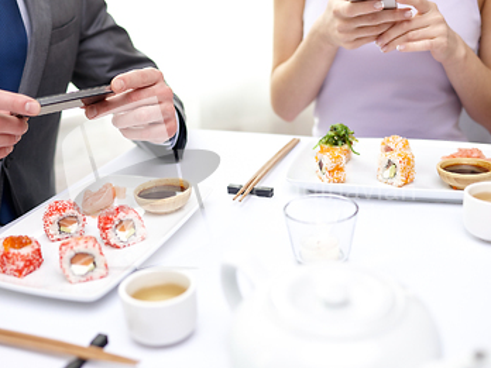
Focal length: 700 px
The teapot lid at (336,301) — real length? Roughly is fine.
About 98 mm.
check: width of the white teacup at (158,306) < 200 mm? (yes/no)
Yes.
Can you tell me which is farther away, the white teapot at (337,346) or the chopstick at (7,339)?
The chopstick.
